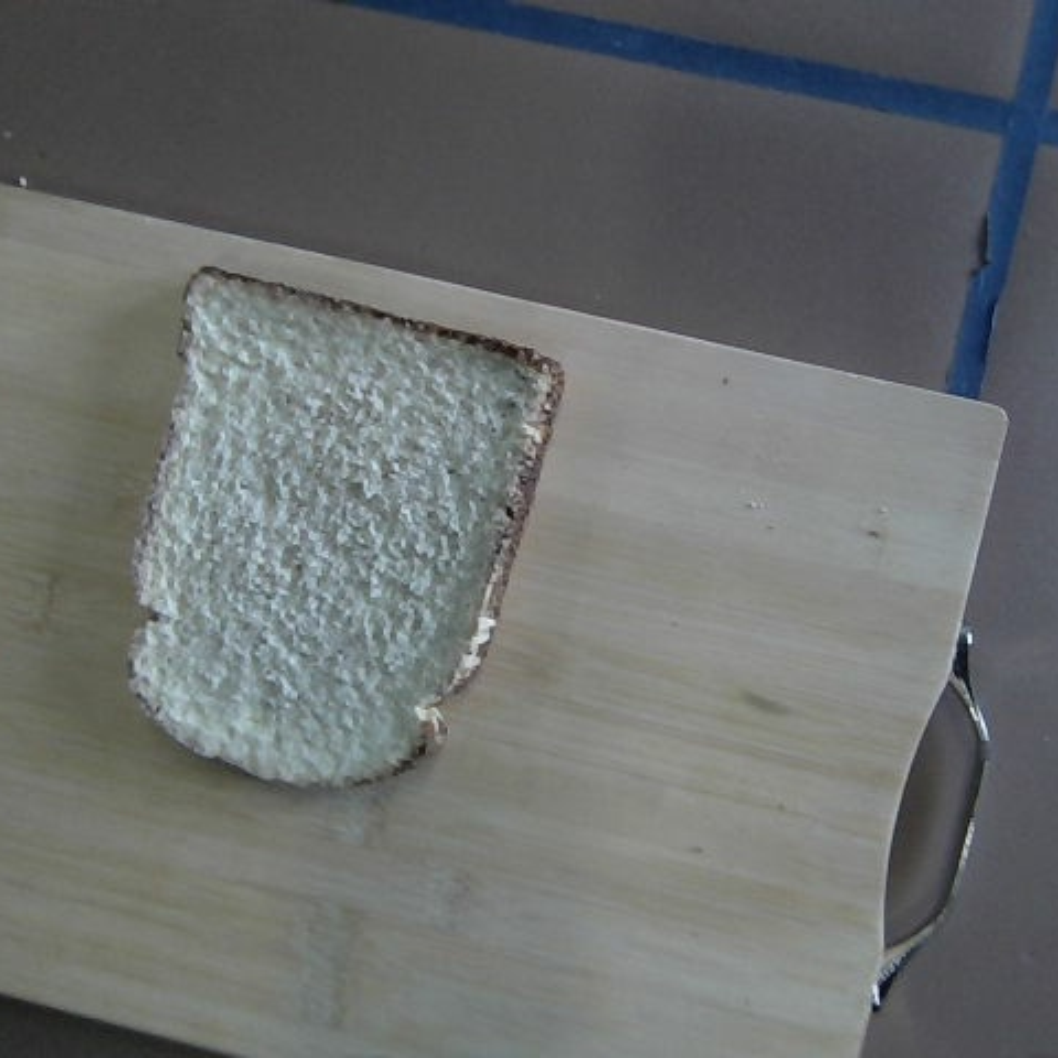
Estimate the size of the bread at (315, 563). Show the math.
Real span ≈ 14.1 cm
Edge pixels: (261, 776), (380, 313)
Apparent span = √((380 - 261)² + (776 - 313)²) = 478 px
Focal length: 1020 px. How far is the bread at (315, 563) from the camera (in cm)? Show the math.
Depth = focal length × real span / apparent span = 1020 × 14.1 / 478 = 30.1 cm
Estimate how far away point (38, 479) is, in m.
0.311
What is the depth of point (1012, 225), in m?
0.306
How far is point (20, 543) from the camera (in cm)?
31.1
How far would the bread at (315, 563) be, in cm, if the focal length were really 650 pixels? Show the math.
Depth = focal length × real span / apparent span = 650 × 14.1 / 478 = 19.2 cm
